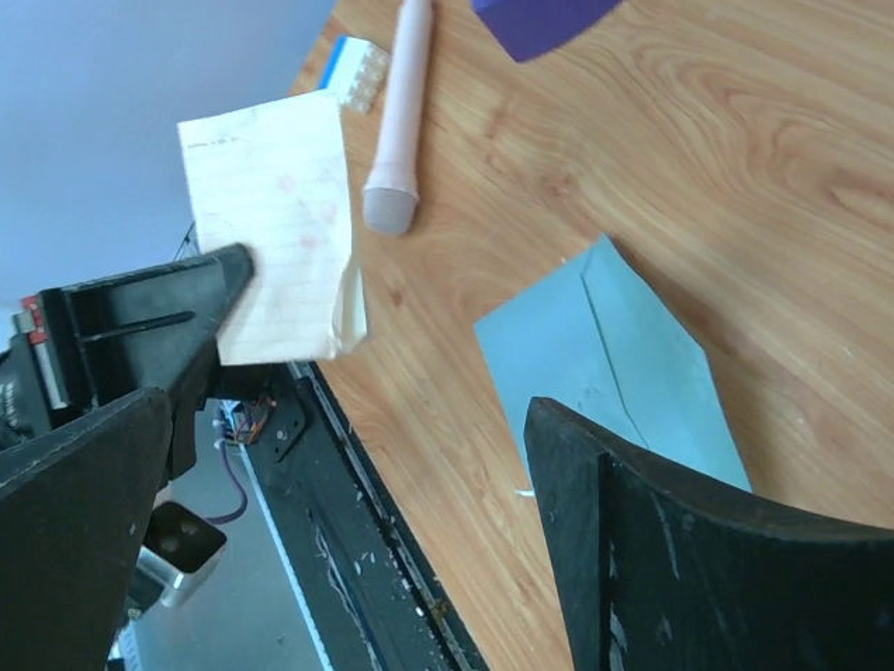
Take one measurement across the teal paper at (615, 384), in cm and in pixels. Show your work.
Physical size ~ 13.7 cm
Opposite edges: (509, 423), (704, 353)
Size in the image = sqrt((704 - 509)**2 + (423 - 353)**2) = 207 px
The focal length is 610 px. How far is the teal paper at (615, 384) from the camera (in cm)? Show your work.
Depth = focal length * physical size / size in the image = 610 * 13.7 / 207 = 40.4 cm
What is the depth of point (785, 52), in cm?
34.1
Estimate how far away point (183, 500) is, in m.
0.755
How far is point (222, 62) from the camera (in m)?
0.727
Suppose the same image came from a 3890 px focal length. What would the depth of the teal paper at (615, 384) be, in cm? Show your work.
Depth = focal length * physical size / size in the image = 3890 * 13.7 / 207 = 257.5 cm
